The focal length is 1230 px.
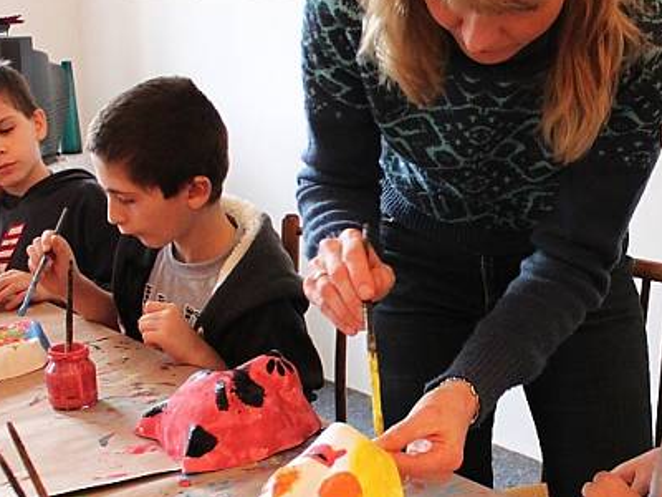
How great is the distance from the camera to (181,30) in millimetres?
4424

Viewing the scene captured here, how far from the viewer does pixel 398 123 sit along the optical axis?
1.55m

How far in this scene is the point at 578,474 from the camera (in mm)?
1660

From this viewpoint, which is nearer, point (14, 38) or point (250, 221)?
point (250, 221)

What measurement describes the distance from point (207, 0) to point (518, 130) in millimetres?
2934

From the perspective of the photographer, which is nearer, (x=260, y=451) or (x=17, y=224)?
(x=260, y=451)

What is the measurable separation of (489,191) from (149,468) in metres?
0.54

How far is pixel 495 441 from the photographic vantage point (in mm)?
3448

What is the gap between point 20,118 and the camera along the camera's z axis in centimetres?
252

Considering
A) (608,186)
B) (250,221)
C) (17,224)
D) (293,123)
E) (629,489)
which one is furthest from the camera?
(293,123)

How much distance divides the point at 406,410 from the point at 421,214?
28 cm

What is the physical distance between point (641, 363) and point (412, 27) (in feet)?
1.95

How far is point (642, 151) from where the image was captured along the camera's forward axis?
1447 millimetres

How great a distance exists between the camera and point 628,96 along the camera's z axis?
1.42 meters

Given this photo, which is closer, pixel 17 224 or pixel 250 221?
pixel 250 221

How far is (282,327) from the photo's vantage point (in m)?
1.85

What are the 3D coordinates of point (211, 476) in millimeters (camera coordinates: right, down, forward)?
(-136, 259, 1409)

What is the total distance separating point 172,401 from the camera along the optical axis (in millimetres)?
1499

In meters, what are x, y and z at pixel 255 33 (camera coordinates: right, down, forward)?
(-0.24, -0.70, 4.07)

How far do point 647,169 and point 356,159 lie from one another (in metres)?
0.38

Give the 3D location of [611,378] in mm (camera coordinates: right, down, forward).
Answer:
(377, 175, 1631)

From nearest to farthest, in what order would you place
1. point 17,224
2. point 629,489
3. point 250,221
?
point 629,489, point 250,221, point 17,224

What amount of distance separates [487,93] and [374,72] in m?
0.14
